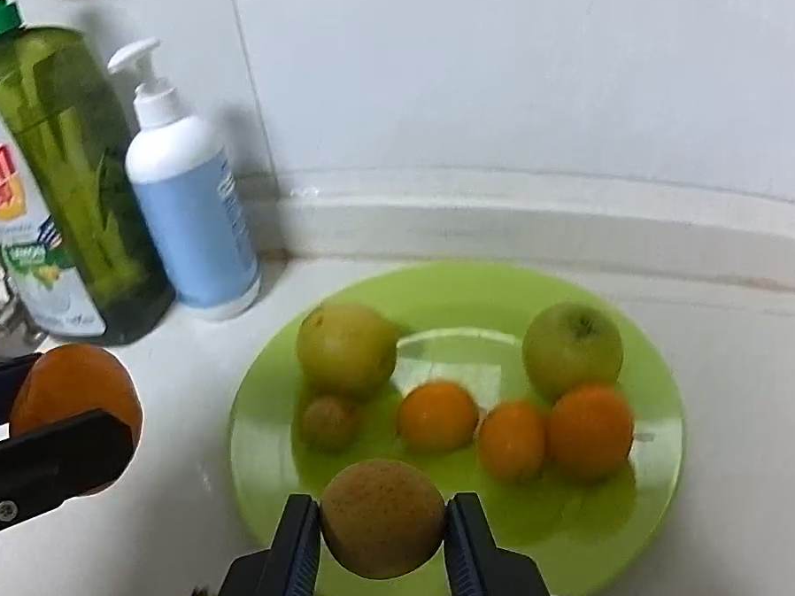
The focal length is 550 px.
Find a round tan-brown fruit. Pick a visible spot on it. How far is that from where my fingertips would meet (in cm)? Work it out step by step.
Where the fingertips would meet: at (385, 512), depth ≈ 12.9 cm
Round tan-brown fruit: at (383, 519), depth ≈ 10.9 cm
Ahead = object depth - fingertip depth = 10.9 - 12.9 = -2.0 cm
Right of the fingertips ≈ -0.1 cm
Down from the fingertips ≈ -0.4 cm
Straight-line distance = √(ahead² + right² + down²) = √((-2.0)² + (-0.1)² + (-0.4)²) = 2.0 cm
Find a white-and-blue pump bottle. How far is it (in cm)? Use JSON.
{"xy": [193, 213], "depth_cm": 29.4}
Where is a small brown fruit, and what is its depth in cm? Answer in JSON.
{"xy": [330, 421], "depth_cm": 24.7}
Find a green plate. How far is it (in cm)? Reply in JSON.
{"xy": [658, 390], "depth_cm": 24.2}
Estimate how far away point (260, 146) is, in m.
0.356
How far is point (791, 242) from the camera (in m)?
0.284
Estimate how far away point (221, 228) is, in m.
0.312
